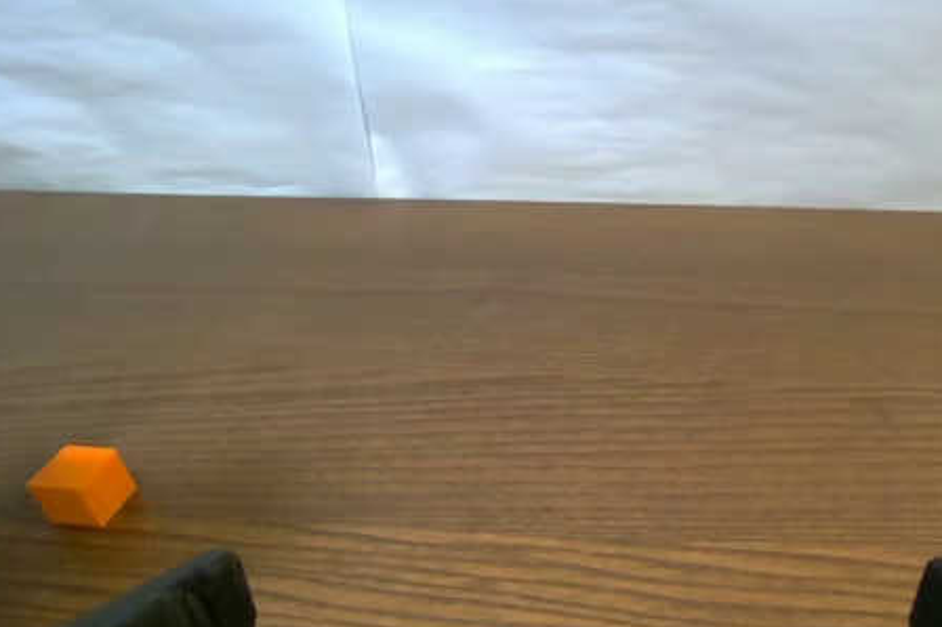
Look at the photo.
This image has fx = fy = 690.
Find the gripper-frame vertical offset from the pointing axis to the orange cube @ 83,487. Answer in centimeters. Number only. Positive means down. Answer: 11.4
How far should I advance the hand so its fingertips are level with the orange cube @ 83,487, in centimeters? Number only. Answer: 17.1
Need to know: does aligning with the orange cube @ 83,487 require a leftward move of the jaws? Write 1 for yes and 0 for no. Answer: 1
